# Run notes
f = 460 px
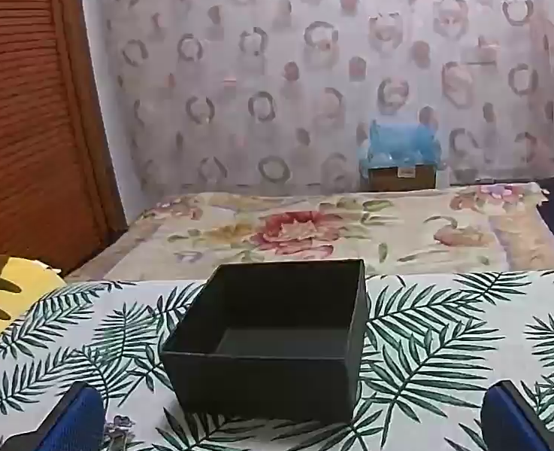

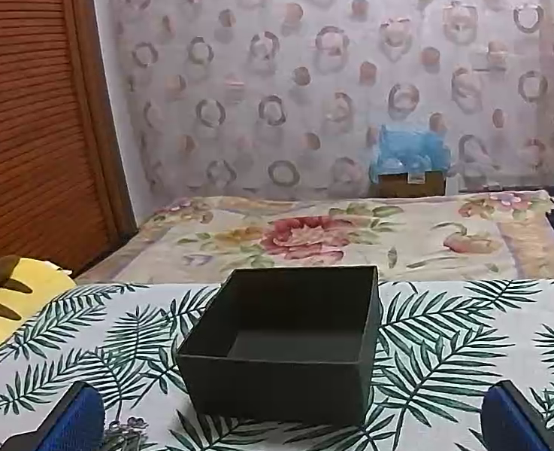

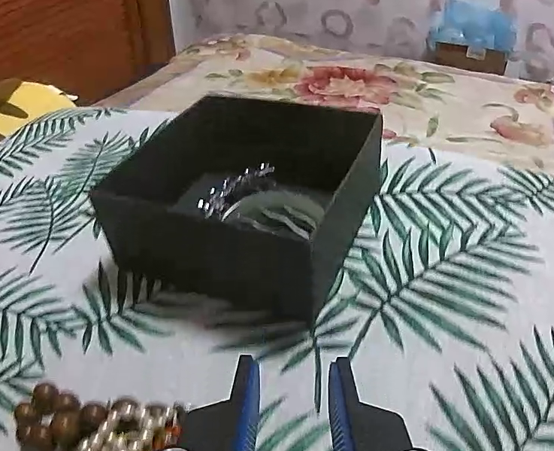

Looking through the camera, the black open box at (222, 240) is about 20.9 cm away.
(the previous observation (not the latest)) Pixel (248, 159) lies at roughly 232.6 cm from the camera.
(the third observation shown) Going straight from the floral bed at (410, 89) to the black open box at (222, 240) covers 109.2 cm.
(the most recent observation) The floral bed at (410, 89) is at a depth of 116.4 cm.
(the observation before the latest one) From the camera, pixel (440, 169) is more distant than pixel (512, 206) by 67.9 cm.
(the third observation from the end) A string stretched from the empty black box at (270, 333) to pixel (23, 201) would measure 102.2 cm.
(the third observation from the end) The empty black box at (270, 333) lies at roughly 39.2 cm from the camera.
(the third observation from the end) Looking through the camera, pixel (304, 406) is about 28.6 cm away.
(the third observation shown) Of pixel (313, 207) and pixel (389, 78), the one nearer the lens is pixel (313, 207).
